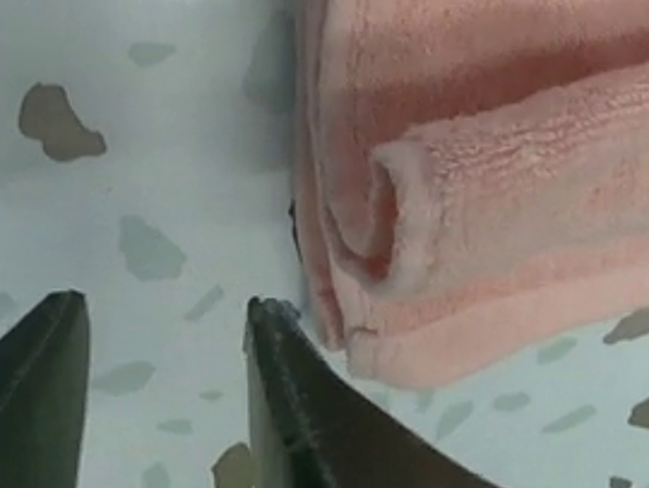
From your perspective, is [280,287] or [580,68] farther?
[280,287]

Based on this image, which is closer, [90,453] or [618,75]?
[618,75]

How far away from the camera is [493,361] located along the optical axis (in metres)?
0.236

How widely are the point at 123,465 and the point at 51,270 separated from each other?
6.0cm

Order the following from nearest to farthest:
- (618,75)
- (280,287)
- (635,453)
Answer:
(618,75)
(280,287)
(635,453)

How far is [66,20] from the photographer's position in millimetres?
161

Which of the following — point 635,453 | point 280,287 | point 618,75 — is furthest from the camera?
point 635,453

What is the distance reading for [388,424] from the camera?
0.096 meters

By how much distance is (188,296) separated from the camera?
20.5 centimetres

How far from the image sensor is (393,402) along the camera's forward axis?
0.808ft

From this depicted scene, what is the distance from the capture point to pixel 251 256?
0.204 m

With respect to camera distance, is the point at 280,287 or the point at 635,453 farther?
the point at 635,453

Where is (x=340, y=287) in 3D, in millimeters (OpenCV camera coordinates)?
(3, 9, 199)

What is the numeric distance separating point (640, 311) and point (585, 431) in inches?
1.65

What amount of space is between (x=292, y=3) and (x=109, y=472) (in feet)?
0.394

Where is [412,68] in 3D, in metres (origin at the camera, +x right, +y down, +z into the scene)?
(0.016, -0.032, 0.174)

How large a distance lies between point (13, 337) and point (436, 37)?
95 millimetres

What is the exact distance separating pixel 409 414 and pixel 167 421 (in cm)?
6.6

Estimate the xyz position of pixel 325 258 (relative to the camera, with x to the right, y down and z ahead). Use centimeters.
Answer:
(0.0, 0.3, 19.9)

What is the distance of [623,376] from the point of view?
0.275 metres

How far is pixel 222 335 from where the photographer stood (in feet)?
0.701

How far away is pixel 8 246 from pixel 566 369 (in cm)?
15.5

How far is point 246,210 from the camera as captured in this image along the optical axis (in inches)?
7.78
